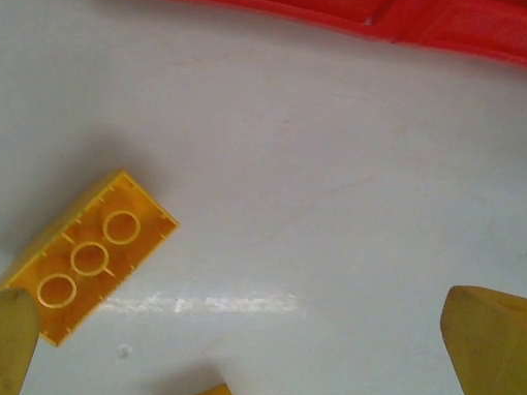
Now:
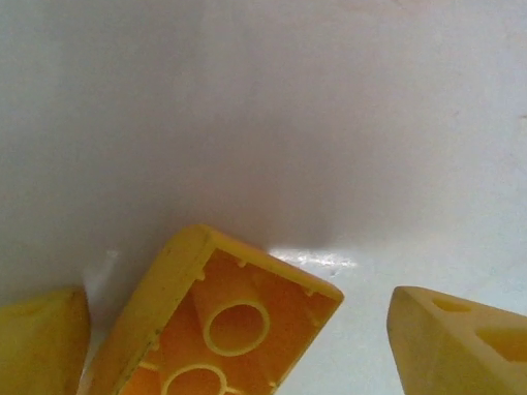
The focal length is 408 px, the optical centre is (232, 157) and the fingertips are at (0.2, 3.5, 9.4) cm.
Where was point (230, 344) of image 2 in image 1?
[116, 237]
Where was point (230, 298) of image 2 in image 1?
[122, 208]
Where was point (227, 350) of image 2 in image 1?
[114, 239]
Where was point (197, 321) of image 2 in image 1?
[100, 218]
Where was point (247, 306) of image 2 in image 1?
[130, 216]
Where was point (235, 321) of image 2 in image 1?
[121, 223]
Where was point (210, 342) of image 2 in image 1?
[106, 231]
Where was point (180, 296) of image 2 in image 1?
[97, 197]
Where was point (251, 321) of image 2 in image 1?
[130, 225]
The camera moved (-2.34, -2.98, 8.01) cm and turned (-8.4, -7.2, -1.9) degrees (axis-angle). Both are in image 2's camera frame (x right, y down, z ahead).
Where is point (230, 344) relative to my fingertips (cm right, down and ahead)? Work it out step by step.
Same point in image 1: (116, 237)
Lens distortion: small
With the camera's turn undone = (116, 237) rotated by (8.4, 7.2, 1.9) degrees = (170, 172)
Parallax in y = 172 - 344 = -172 px
Pixels from centre = 172 - 157 = 15 px
Depth = (focal length * move down - pixels from centre * move ahead) / parallax = (408 * (-2.98) - 15 * 8.01) / (-172) = (-1215.84 - 120.15) / (-172) = -1335.99 / (-172) = 7.8 cm
Right of the camera = (x - centre x) * depth / focal length = (230 - 232) * 7.8 / 408 = 0.0 cm
Down from the camera = (y - centre y) * depth / focal length = (344 - 157) * 7.8 / 408 = 3.6 cm
From the fingertips = (right, down, depth) - fingertips = (0.0, 3.6, 7.8) - (0.2, 3.5, 9.4) = (-0.2, 0.1, -1.6) cm
Between the fingers? yes
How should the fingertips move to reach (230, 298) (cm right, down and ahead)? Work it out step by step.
Same point in image 1: (122, 208)
Lens distortion: small
With the camera's turn undone = (122, 208) rotated by (8.4, 7.2, 1.9) degrees = (176, 145)
Parallax in y = 145 - 298 = -153 px
Pixels from centre = 145 - 157 = -12 px
Depth = (focal length * move down - pixels from centre * move ahead) / parallax = (408 * (-2.98) - (-12) * 8.01) / (-153) = (-1215.84 - (-96.12)) / (-153) = -1119.72 / (-153) = 7.3 cm
Right of the camera = (x - centre x) * depth / focal length = (230 - 232) * 7.3 / 408 = 0.0 cm
Down from the camera = (y - centre y) * depth / focal length = (298 - 157) * 7.3 / 408 = 2.5 cm
From the fingertips = (right, down, depth) - fingertips = (0.0, 2.5, 7.3) - (0.2, 3.5, 9.4) = (-0.2, -1.0, -2.1) cm
Between the fingers? maybe
